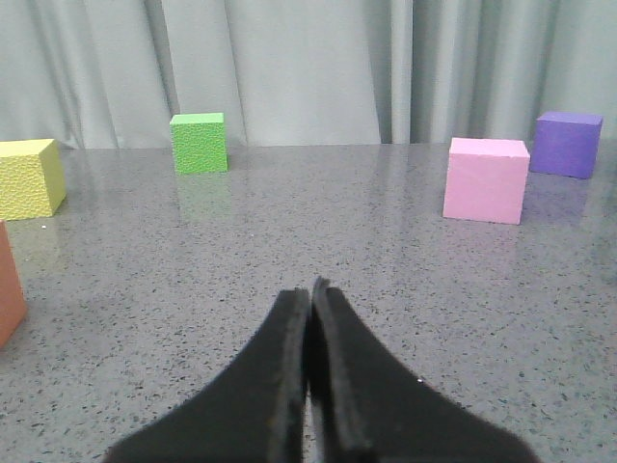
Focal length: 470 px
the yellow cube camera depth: 42.7 centimetres.
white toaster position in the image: No white toaster visible.
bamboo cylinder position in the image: Not in frame.
